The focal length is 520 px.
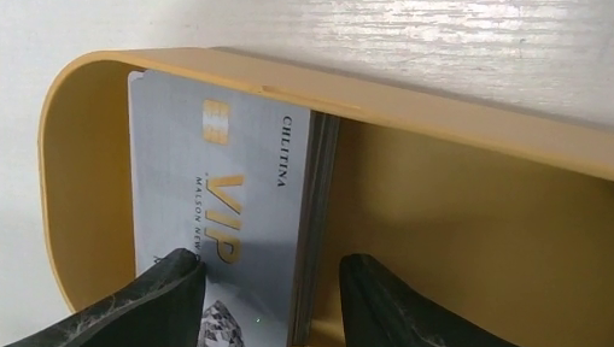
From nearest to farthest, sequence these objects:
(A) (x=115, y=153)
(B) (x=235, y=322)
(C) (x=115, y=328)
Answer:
(C) (x=115, y=328)
(B) (x=235, y=322)
(A) (x=115, y=153)

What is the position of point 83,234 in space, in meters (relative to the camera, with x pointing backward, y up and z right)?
(-0.175, -0.021, -0.077)

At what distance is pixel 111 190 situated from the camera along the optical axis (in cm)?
17.8

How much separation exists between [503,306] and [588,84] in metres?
0.060

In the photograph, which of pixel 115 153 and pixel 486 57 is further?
pixel 115 153

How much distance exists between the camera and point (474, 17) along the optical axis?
5.22 inches

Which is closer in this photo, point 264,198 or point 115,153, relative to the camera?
point 264,198

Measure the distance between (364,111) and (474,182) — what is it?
0.159 feet

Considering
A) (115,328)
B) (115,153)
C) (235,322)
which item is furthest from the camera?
(115,153)

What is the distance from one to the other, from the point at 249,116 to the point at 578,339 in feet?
0.333

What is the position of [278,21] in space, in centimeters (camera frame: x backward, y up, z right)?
(-15.9, 4.6, -0.9)

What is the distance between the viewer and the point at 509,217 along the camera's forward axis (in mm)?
136

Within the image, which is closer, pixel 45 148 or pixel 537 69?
pixel 537 69

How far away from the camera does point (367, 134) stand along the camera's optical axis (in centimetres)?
14.9

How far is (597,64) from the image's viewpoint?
0.401ft

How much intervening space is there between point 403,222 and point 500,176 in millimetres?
30

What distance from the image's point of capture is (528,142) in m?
0.097

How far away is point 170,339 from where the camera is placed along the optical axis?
0.107m

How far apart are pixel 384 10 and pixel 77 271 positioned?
0.430ft

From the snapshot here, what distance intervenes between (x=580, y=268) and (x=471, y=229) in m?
0.027

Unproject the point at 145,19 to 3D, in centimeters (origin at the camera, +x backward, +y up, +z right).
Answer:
(-18.4, 5.4, -5.8)

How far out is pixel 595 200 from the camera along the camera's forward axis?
0.411ft

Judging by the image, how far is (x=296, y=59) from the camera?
15.9 cm
